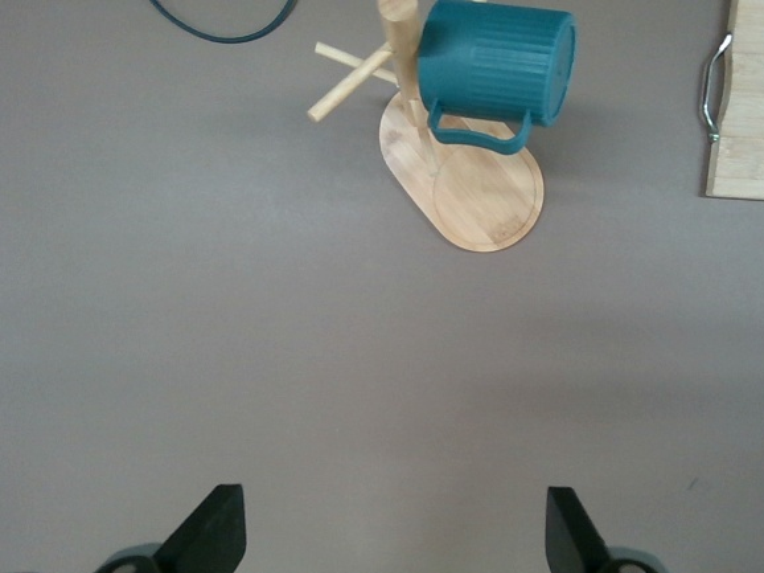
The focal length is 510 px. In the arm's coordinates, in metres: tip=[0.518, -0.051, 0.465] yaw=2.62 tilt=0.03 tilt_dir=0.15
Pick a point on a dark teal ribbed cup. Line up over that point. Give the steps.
Dark teal ribbed cup: at (492, 60)
Going straight down, the gripper lands at: (428, 333)
Error right in the image ~ 0.055 m
Error up in the image ~ 0.222 m
Image right, in the arm's axes = (cos(yaw), sin(yaw)) = (cos(2.62), sin(2.62)) = (-0.867, 0.498)
Image up, in the arm's axes = (-sin(yaw), cos(yaw)) = (-0.498, -0.867)
Move = error right * image right + error up * image up = 0.055 * (-0.867, 0.498) + 0.222 * (-0.498, -0.867) = (-0.158, -0.165) m
Target = tip + move = (0.518, -0.051) + (-0.158, -0.165) = (0.360, -0.216) m
Distance to move = sqrt((-0.158)**2 + (-0.165)**2) = 0.228 m
Lined up before the move (within 0.02 m)? 0.228 >= 0.02, so no
